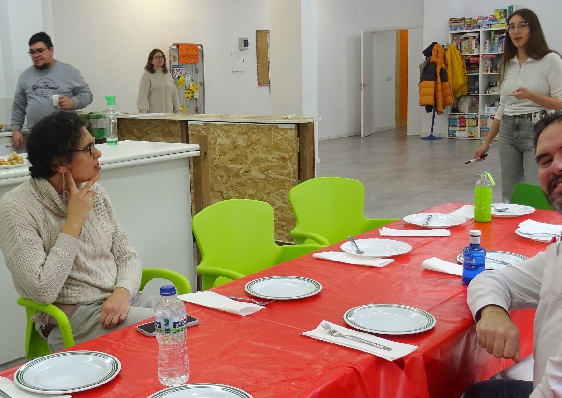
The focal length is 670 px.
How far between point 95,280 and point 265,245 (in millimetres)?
951

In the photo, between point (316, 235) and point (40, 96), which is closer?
point (316, 235)

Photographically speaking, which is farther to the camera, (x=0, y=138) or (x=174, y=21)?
(x=174, y=21)

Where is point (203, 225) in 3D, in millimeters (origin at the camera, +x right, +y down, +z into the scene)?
(-333, 114, 2841)

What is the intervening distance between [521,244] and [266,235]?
3.64 ft

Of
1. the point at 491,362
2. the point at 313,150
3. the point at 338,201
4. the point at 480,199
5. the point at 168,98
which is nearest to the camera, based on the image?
the point at 491,362

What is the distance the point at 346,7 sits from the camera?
13.2m

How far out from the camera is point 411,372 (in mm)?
1625

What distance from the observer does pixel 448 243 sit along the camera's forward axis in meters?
2.69

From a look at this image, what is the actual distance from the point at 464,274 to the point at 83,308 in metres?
1.31

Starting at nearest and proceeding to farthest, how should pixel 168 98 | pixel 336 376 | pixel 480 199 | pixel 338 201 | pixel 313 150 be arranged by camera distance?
pixel 336 376, pixel 480 199, pixel 338 201, pixel 313 150, pixel 168 98

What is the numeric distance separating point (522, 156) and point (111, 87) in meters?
5.78

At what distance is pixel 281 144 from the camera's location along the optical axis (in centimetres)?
515

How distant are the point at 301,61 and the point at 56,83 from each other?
412 centimetres

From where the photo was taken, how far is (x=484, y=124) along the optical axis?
1235cm

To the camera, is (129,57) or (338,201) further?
(129,57)

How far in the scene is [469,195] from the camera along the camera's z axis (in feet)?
23.4

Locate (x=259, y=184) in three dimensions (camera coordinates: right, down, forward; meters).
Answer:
(-0.17, -0.12, 5.32)

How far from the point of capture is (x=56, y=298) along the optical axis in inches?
89.6

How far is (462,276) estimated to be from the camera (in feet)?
7.29

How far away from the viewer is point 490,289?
189 cm

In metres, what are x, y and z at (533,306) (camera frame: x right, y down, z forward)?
(0.71, 0.31, 1.95)

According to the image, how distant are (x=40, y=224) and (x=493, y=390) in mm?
1549
